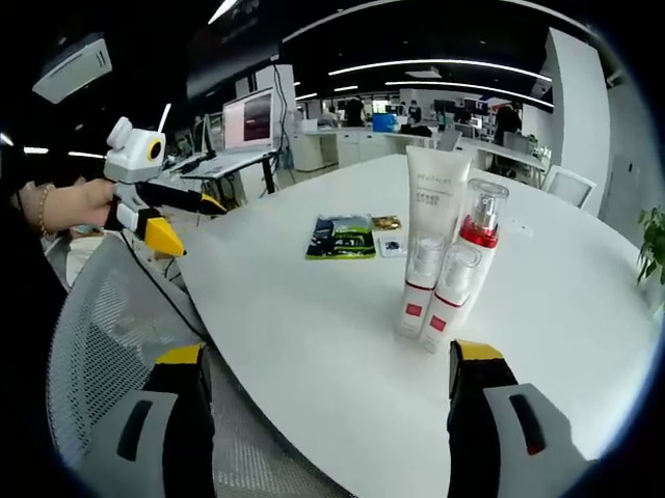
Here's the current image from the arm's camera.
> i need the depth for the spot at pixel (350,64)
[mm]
Approx. 3635 mm.
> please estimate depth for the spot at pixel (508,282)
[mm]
Approx. 259 mm.
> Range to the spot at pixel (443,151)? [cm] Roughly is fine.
Approx. 16 cm.
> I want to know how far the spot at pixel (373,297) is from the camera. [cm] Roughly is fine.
Approx. 28 cm.
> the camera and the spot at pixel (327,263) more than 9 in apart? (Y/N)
Y.
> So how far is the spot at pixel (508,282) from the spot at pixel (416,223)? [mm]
Approx. 219 mm.
